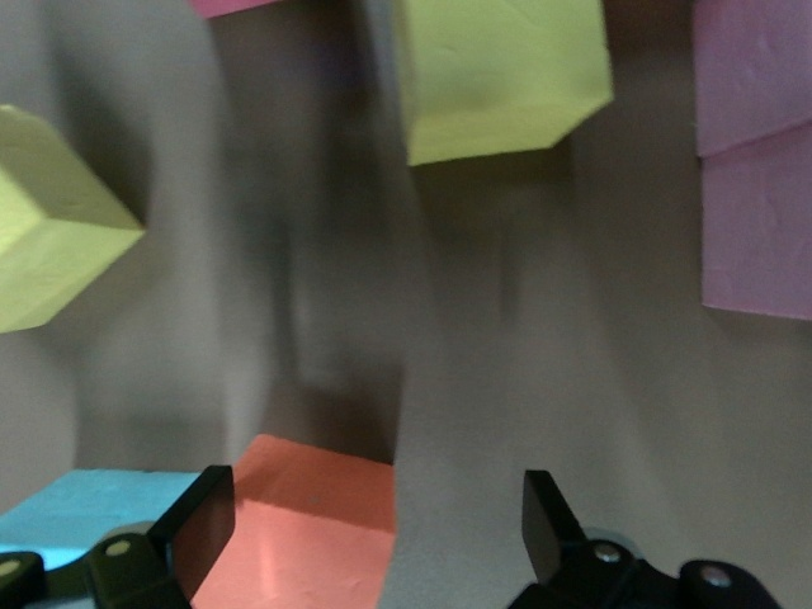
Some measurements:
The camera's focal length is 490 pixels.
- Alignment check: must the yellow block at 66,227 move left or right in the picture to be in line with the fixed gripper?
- right
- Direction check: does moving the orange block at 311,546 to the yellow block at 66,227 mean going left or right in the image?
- left
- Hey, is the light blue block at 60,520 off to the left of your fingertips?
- yes
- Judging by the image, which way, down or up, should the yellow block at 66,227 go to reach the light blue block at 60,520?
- down
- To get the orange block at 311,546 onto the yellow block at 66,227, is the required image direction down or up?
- up
